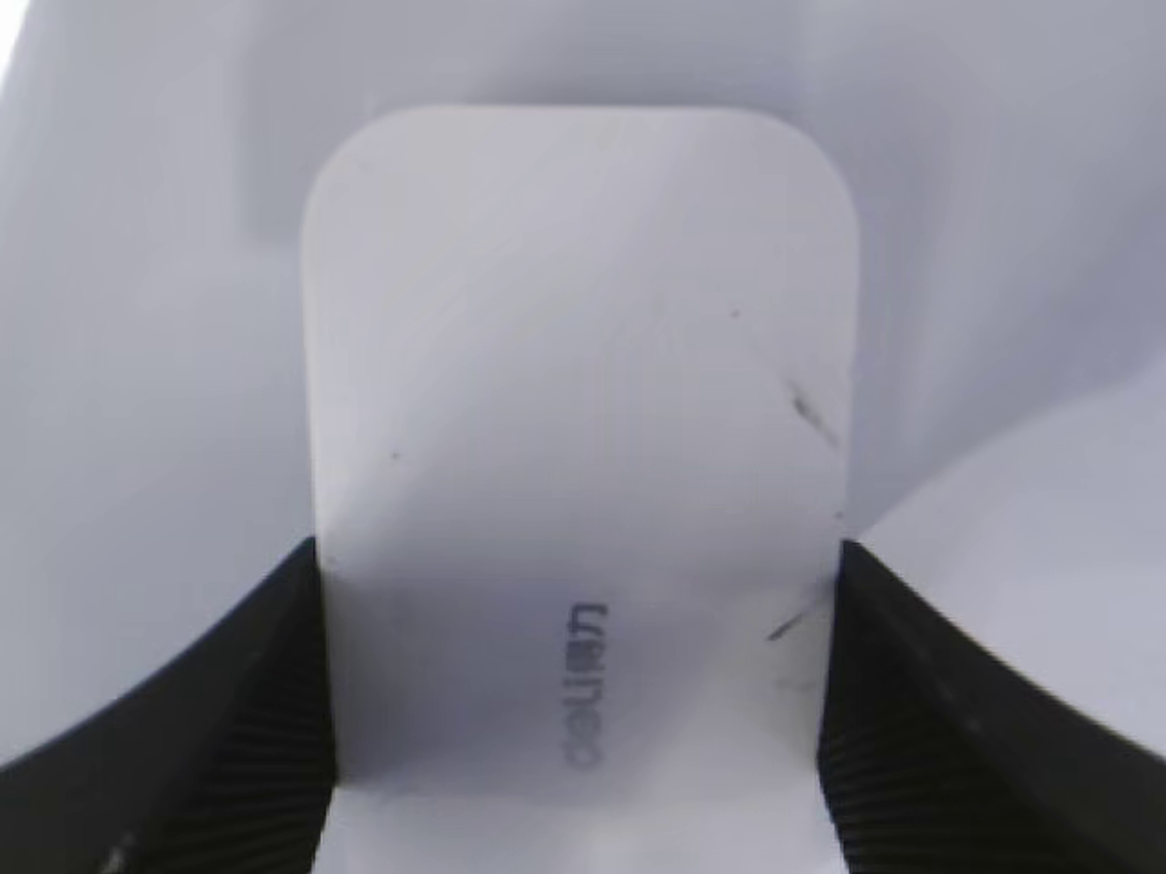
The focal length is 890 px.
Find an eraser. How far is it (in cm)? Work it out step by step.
Position in the image: (572, 417)
Opposite edges: (314, 489), (844, 489)
Apparent span = 844 - 314 = 530 px
Physical span ≈ 6.0 cm
Distance from the camera = focal length * physical span / apparent span = 890 * 6.0 / 530 = 10.1 cm
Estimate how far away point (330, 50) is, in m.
0.117
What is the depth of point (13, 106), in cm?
11.9
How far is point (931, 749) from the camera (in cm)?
8.2
